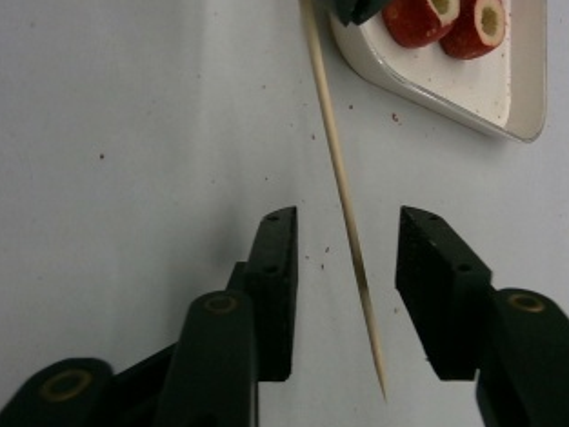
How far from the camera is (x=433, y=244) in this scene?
0.08 m

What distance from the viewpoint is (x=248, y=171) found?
12.2 centimetres

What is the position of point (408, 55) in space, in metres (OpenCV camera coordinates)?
(0.053, -0.068, 0.165)

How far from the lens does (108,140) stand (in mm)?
101

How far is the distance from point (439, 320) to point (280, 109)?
8.4 centimetres

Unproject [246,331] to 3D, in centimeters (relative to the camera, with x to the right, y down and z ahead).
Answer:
(-0.6, 1.8, 6.1)

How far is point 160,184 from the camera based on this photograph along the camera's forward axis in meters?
0.11

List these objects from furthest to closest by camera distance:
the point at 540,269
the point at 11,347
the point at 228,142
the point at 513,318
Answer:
the point at 540,269 > the point at 228,142 > the point at 11,347 > the point at 513,318

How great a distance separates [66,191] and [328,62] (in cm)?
9.6

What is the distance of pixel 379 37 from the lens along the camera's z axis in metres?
0.15

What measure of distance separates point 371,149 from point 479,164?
3.19 inches

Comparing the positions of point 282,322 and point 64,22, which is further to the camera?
point 64,22

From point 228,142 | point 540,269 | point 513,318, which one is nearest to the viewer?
point 513,318

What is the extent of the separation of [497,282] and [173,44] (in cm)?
19.0

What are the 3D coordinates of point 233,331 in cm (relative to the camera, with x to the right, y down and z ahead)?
(-0.8, 1.8, 6.1)

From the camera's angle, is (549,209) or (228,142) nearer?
(228,142)

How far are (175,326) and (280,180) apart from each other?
0.05m

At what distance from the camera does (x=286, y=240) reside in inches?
3.21

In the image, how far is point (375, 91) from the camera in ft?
0.51

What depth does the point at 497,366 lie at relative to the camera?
5.8 cm

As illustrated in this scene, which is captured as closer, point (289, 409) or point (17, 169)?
point (17, 169)

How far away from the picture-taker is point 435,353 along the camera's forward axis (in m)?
0.07

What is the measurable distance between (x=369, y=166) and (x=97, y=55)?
0.10 m
